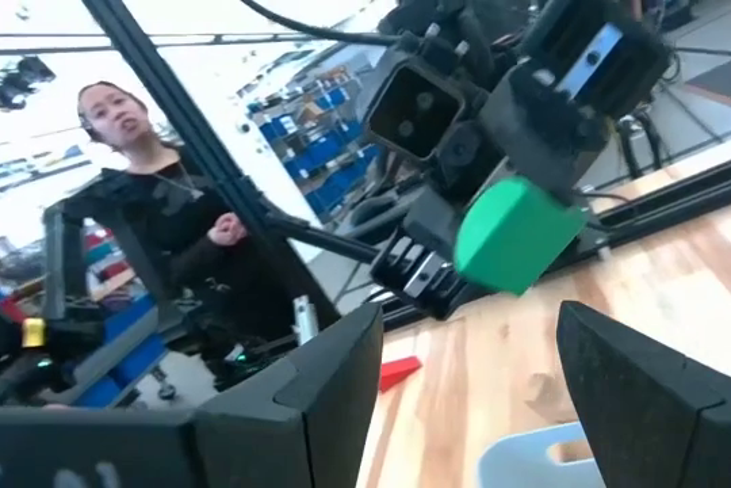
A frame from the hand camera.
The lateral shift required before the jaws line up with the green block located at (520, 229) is 2.1 centimeters right.
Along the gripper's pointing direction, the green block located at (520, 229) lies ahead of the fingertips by 5.1 centimeters.
